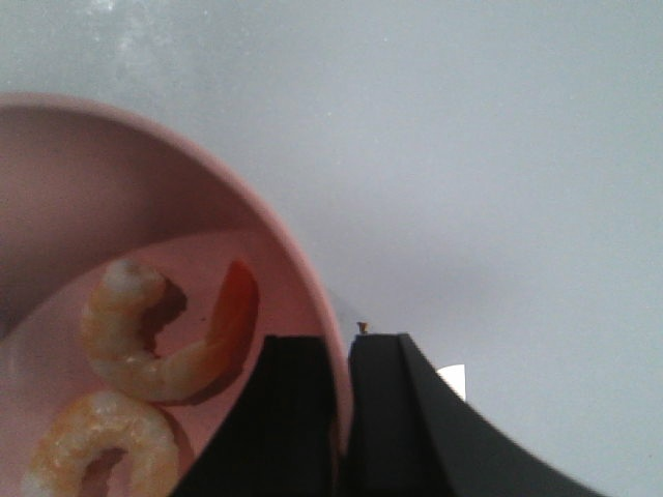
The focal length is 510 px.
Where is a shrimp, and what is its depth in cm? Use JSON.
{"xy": [105, 419], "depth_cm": 15.0}
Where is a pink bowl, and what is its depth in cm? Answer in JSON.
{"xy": [102, 185], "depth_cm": 13.8}
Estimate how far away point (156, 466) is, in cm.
14.9
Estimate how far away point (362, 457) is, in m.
0.08
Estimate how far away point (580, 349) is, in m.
0.17
